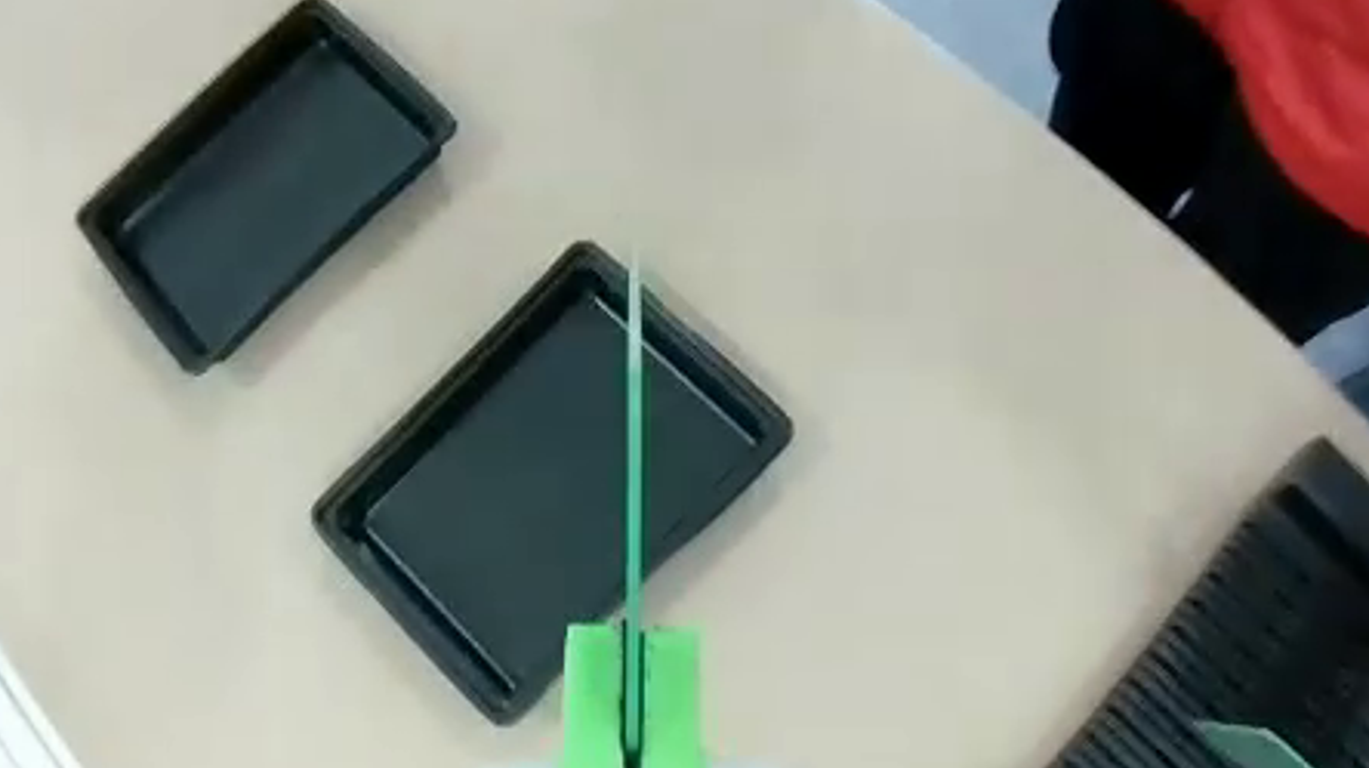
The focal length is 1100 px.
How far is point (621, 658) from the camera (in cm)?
14.0
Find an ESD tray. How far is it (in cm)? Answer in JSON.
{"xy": [316, 128], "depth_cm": 59.5}
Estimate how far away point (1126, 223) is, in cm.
52.4
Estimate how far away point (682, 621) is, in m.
0.504
